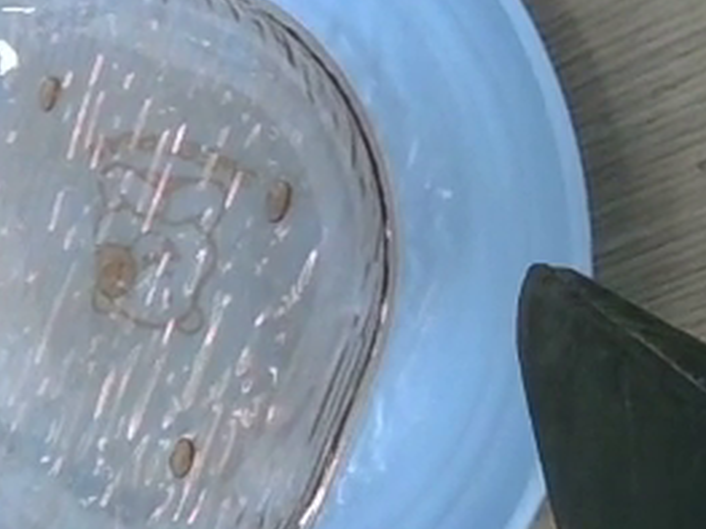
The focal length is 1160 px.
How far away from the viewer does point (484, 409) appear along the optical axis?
22.5cm

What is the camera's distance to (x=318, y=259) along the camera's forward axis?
0.246 metres

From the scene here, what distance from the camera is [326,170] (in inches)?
9.58

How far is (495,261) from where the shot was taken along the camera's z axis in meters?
0.224

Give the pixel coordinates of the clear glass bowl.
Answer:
(119,237)

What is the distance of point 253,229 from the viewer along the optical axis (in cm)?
25.1

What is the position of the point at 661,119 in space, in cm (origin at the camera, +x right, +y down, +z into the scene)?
(5.7, -2.8, 22.5)

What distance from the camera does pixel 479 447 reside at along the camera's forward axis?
0.225 m

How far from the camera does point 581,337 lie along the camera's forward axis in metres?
0.132

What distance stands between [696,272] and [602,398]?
0.352ft

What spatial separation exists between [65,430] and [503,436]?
4.25 inches

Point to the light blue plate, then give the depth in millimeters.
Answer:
(468, 89), 222 millimeters

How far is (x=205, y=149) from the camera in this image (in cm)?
25.5

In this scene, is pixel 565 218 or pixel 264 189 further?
pixel 264 189

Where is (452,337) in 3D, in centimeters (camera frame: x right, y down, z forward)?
(1.8, 1.3, 23.0)

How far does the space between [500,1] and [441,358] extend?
70 millimetres

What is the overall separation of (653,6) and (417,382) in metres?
0.085

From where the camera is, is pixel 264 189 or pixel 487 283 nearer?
pixel 487 283
